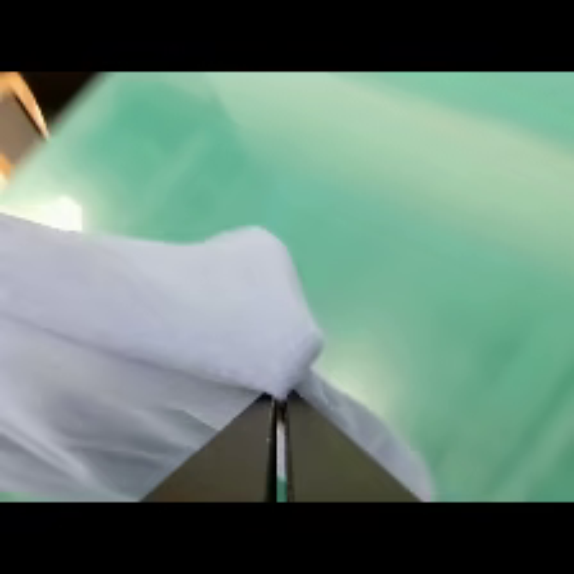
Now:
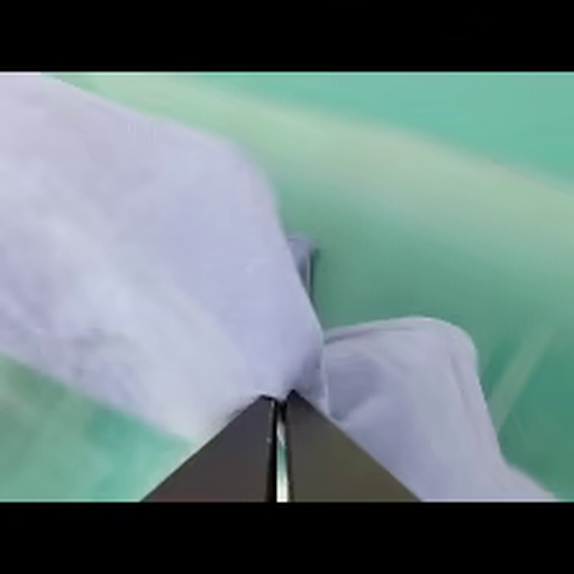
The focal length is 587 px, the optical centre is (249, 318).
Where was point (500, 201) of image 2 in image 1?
out of view
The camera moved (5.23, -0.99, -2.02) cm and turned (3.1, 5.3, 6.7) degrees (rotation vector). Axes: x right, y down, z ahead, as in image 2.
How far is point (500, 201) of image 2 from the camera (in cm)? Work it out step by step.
Same point in image 1: out of view, so can't triangulate
Depth ≈ 49.9 cm
